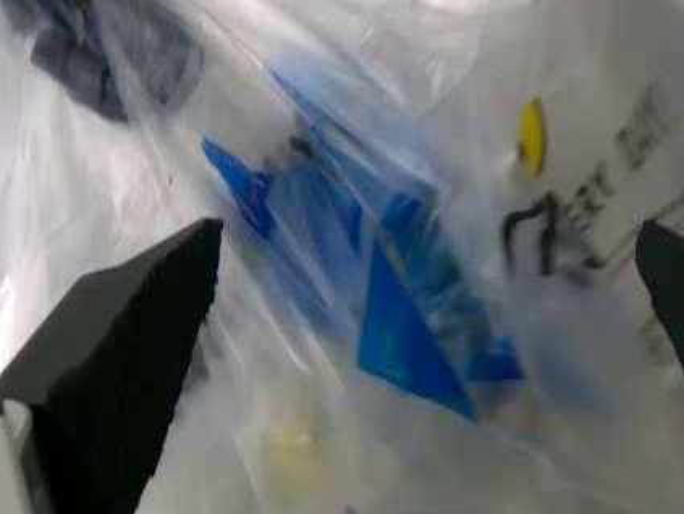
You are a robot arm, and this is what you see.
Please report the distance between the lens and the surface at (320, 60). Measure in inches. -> 10.9 in.
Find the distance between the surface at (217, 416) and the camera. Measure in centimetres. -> 25.6 cm.
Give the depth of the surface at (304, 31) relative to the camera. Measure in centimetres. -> 27.9 cm.
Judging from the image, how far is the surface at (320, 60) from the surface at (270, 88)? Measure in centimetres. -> 2.8 cm.
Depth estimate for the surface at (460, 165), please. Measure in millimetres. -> 274 mm.
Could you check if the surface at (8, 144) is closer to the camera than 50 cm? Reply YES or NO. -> YES.
